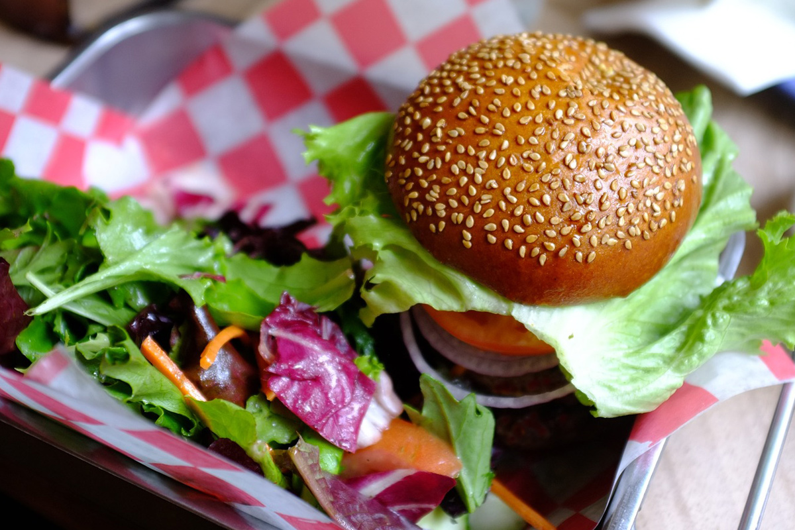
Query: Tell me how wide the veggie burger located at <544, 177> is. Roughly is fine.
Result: 0.09 m
